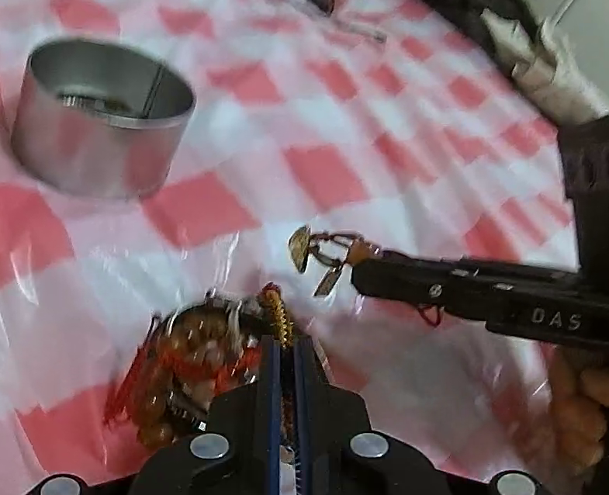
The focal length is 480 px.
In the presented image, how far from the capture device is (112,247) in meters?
0.208

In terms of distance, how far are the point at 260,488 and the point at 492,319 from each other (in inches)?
5.22

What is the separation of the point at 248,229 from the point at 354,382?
101 millimetres

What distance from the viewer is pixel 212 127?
0.312m

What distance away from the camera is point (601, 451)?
0.649 ft

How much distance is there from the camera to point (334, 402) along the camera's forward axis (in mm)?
96

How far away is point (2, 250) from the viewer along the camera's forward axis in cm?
16.9

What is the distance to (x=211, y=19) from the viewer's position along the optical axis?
0.437 m

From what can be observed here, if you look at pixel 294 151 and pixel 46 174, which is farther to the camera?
pixel 294 151

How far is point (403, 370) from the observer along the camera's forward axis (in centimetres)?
25.3

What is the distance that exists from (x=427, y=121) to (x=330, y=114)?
0.124 metres

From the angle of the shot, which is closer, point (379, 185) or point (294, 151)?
point (294, 151)

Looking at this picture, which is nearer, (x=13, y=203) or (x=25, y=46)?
(x=13, y=203)

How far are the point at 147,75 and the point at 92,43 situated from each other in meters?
0.041

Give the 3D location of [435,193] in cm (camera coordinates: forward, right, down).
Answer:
(38.7, 10.9, -4.4)

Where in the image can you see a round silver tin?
[104, 117]

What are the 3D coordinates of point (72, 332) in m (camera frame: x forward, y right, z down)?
(0.168, -0.089, 0.034)

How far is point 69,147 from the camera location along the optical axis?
0.209 m
